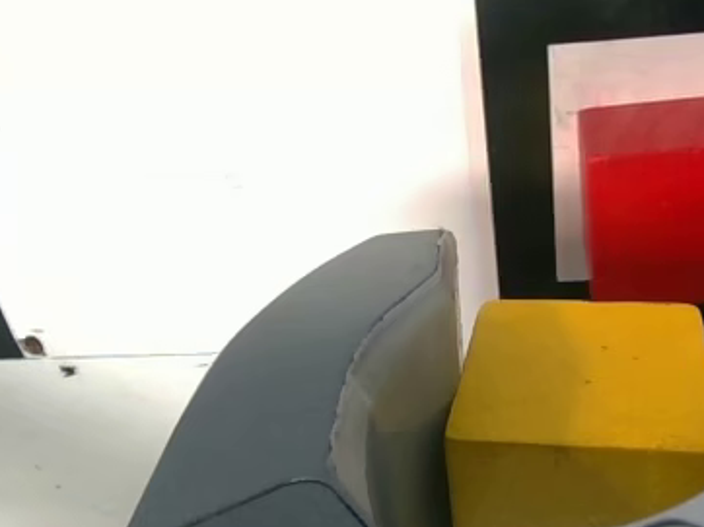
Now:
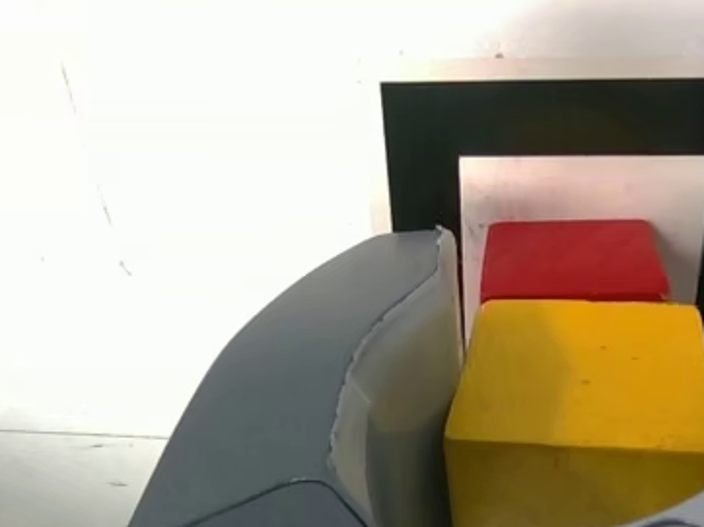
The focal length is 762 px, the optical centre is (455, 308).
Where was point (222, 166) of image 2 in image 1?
[323, 72]
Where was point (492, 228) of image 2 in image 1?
[581, 115]
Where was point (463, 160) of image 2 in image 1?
[552, 48]
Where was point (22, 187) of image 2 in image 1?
[133, 108]
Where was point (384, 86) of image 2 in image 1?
out of view
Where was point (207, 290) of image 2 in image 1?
[308, 199]
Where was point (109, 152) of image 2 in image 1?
[216, 67]
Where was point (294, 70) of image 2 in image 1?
out of view
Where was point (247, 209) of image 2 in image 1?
[347, 113]
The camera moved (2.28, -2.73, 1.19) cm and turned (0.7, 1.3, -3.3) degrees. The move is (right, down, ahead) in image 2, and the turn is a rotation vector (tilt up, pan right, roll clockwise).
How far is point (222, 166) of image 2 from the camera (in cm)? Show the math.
Match in image 1: (323, 72)
Lens distortion: small
Corrected for the turn = (323, 72) rotated by (-0.7, -1.3, 3.3) degrees = (319, 74)
Parallax in x = 319 - 222 = 97 px
Pixels from centre = 319 - 455 = -136 px
Depth = (focal length * move right - pixels from centre * move ahead) / parallax = (762 * 2.28 - (-136) * 1.19) / 97 = (1737.36 - (-161.84)) / 97 = 1899.2 / 97 = 19.6 cm
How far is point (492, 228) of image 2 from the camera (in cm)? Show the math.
Match in image 1: (581, 115)
Lens distortion: small
Corrected for the turn = (581, 115) rotated by (-0.7, -1.3, 3.3) degrees = (574, 133)
Parallax in y = 133 - 228 = -95 px
Pixels from centre = 133 - 308 = -175 px
Depth = (focal length * move down - pixels from centre * move ahead) / parallax = (762 * (-2.73) - (-175) * 1.19) / (-95) = (-2080.26 - (-208.25)) / (-95) = -1872.01 / (-95) = 19.7 cm
